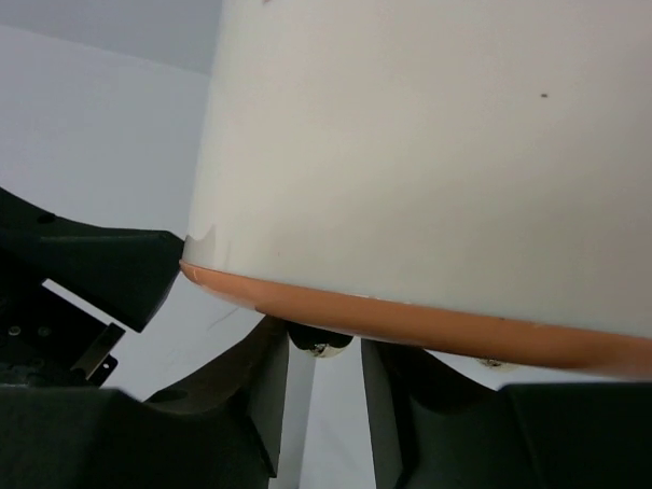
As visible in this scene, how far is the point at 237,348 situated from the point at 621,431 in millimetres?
83

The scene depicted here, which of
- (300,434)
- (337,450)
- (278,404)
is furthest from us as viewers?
(300,434)

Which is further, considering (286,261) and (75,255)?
(75,255)

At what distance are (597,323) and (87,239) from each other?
0.597 ft

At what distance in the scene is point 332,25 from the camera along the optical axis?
0.230 feet

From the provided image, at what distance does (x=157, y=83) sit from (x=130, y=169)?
0.506 feet

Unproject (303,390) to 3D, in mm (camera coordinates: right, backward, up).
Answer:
(-43, -802, -278)

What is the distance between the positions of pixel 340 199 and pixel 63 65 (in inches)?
31.47

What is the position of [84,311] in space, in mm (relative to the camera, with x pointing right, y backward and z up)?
(-120, -211, -34)

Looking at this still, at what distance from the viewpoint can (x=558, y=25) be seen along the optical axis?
0.053m

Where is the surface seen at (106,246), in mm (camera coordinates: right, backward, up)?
(-90, -174, -1)

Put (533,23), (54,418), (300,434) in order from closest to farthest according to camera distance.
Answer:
1. (54,418)
2. (533,23)
3. (300,434)

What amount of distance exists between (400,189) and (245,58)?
0.046 meters

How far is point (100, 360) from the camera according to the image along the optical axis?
200 mm

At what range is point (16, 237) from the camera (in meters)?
0.186

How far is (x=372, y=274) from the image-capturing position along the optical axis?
6.4 centimetres

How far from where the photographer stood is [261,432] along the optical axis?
8.5 cm

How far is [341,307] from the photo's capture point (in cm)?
6.8

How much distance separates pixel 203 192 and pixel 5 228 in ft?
0.492

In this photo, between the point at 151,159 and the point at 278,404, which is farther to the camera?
the point at 151,159

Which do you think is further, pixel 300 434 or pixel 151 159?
pixel 300 434

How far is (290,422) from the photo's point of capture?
86.4 centimetres

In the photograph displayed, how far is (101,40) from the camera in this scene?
2.200 ft
